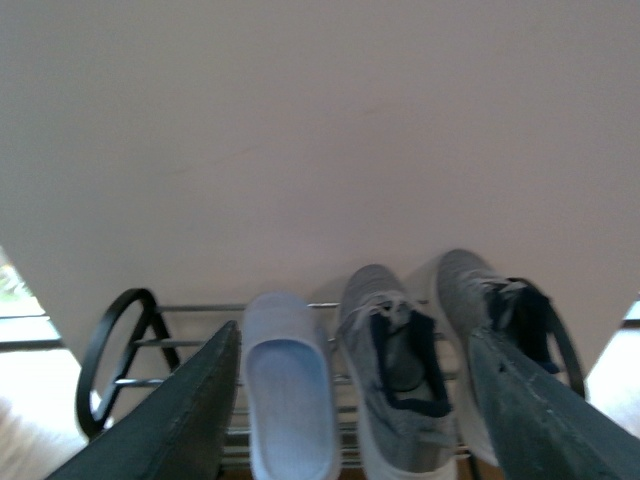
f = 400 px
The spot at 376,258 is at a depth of 0.510 m.
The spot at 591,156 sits 0.439 m from the camera.
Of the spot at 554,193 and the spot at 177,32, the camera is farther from the spot at 554,193.
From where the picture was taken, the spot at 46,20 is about 0.347 m away.
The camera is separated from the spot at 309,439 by 0.370 m.
